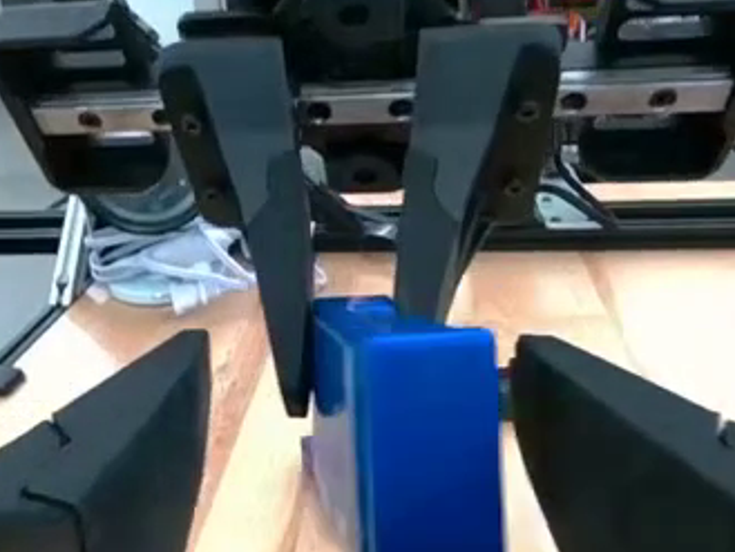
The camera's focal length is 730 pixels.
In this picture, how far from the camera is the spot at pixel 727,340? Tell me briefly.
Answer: Its depth is about 500 mm.
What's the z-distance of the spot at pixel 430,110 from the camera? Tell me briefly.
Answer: The camera is 153 mm from the spot at pixel 430,110.
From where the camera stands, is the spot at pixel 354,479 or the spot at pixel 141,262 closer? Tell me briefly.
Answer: The spot at pixel 354,479 is closer.
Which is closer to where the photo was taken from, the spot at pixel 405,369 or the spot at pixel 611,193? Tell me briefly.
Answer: Closer: the spot at pixel 405,369
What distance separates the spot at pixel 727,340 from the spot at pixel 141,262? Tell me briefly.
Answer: Just about 417 mm.
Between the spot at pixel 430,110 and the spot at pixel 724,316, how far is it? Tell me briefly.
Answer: I get 449 mm.
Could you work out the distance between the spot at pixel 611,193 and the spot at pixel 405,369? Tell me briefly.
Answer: Around 694 mm, point to point.
